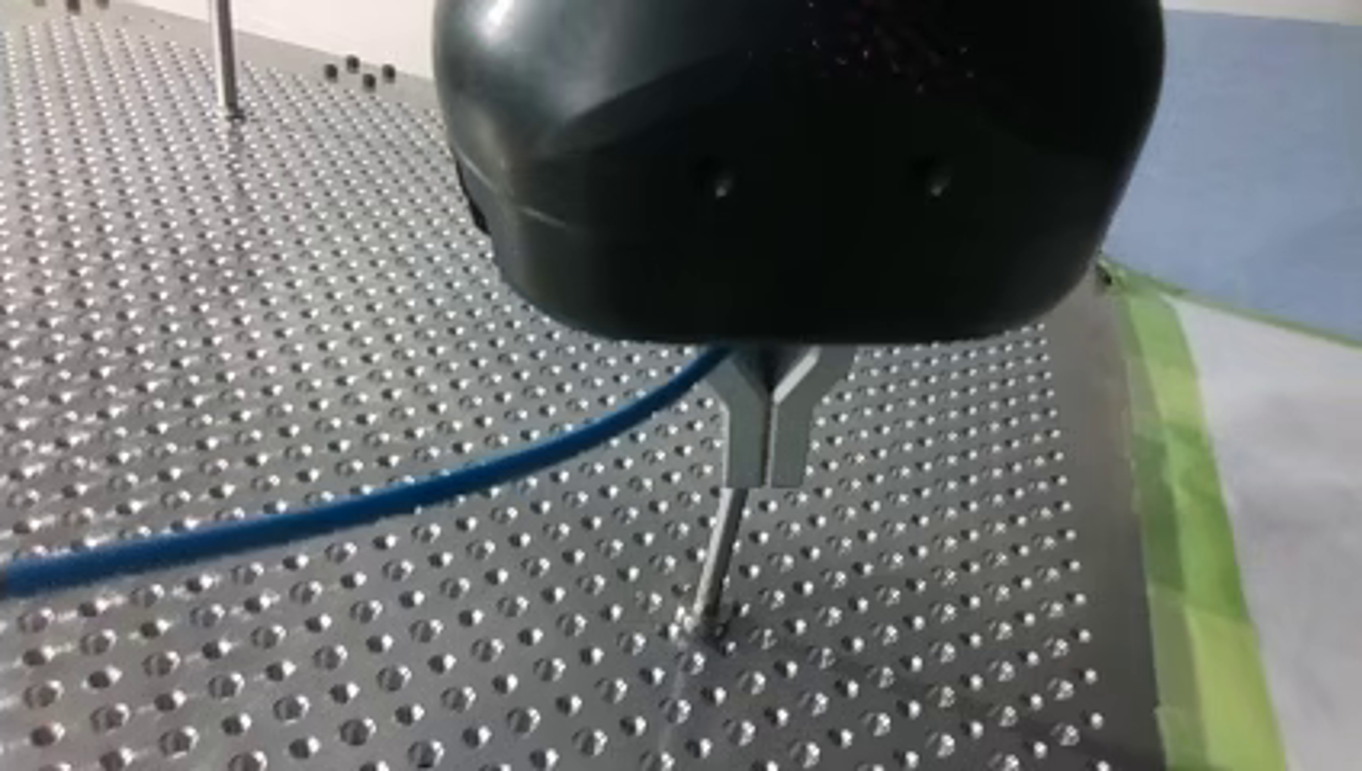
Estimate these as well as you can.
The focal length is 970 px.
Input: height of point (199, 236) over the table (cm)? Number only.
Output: 0.0
